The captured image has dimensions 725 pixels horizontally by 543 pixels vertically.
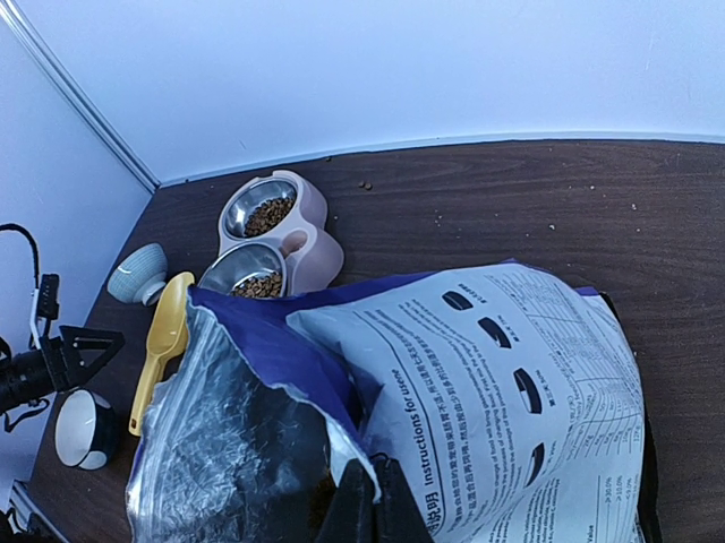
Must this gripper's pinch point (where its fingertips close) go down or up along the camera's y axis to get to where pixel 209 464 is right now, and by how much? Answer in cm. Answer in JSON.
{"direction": "down", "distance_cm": 1.9}

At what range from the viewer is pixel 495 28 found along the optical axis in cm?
39.9

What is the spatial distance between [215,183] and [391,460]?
27.80 inches

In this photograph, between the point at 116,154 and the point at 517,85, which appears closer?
the point at 517,85

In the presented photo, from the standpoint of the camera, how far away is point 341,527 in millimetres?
61

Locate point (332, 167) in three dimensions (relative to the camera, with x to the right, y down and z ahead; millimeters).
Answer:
(-56, -160, 592)

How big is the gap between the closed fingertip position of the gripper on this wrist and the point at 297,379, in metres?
0.033

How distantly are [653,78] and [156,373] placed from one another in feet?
2.530

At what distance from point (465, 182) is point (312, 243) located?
0.213m

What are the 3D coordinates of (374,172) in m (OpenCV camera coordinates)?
(0.009, -0.142, 0.553)

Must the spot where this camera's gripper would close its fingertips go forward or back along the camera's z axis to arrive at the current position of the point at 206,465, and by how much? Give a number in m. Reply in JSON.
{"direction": "forward", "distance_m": 0.031}

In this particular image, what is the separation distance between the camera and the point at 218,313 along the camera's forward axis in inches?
4.83

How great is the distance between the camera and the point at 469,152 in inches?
20.27

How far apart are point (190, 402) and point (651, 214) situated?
482mm

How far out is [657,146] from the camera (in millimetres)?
414

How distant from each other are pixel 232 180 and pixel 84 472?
569 mm

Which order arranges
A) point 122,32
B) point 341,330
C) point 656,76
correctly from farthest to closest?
point 122,32 > point 656,76 > point 341,330

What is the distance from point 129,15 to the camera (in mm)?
443

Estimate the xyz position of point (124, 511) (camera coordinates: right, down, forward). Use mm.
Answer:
(-320, 319, 362)

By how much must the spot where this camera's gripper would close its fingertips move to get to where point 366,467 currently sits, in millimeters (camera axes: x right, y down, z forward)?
(-2, -10, -14)

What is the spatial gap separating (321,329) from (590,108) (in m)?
0.523

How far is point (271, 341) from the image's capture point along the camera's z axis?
0.111 metres

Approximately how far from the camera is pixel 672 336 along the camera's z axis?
0.953 feet

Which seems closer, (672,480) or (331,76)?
(672,480)

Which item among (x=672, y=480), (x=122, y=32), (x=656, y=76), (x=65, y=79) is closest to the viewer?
(x=672, y=480)

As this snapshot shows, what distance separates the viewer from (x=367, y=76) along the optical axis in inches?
19.78

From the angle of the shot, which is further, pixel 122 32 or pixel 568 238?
pixel 122 32
